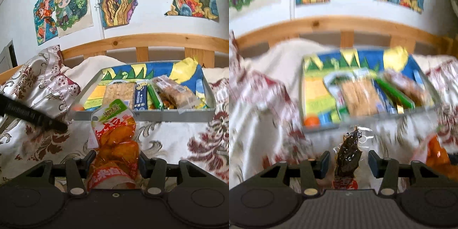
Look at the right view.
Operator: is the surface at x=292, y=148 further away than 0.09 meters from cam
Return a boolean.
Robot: true
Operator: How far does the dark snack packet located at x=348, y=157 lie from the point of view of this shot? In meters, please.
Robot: 0.135 meters
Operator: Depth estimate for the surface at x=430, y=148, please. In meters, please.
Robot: 0.156 meters
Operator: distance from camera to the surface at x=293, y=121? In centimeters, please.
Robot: 27.4 centimeters
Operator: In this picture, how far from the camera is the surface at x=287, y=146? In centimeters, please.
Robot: 22.7 centimeters
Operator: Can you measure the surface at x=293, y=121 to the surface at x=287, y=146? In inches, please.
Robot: 2.6 inches
